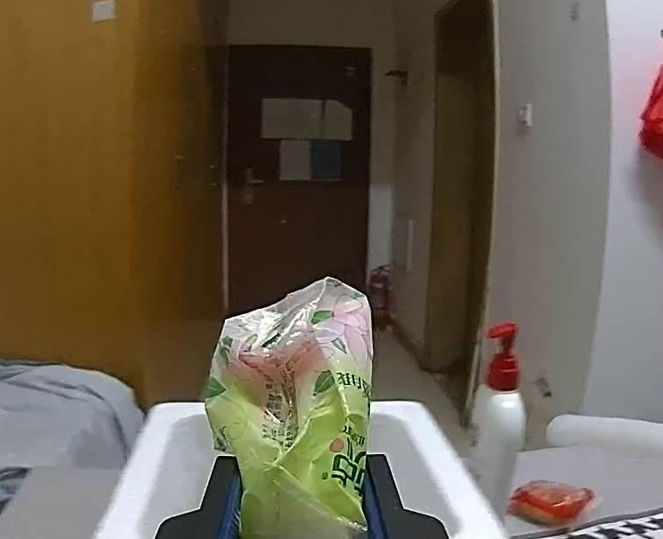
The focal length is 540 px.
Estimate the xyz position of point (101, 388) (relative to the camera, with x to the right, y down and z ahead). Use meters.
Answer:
(-0.606, 0.305, 1.300)

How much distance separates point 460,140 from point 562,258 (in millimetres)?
1393

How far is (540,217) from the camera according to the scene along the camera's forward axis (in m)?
1.771

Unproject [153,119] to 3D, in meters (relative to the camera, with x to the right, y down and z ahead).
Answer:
(-0.535, -0.470, 1.545)

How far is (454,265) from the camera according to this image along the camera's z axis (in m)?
2.968

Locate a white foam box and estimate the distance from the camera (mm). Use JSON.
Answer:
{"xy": [156, 467], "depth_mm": 259}

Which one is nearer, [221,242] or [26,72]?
[26,72]

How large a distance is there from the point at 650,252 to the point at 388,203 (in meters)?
2.682

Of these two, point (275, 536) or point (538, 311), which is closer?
point (275, 536)

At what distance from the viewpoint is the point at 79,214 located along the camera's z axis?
4.331 feet

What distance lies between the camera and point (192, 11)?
2144 millimetres

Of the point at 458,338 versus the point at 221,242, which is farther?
the point at 221,242

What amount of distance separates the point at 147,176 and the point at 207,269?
145.2cm

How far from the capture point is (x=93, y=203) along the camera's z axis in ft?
4.332

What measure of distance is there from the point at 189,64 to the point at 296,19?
1.901m

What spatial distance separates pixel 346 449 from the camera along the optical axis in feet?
0.341

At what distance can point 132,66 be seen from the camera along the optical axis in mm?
1273

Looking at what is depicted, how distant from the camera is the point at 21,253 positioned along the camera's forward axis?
4.319 feet
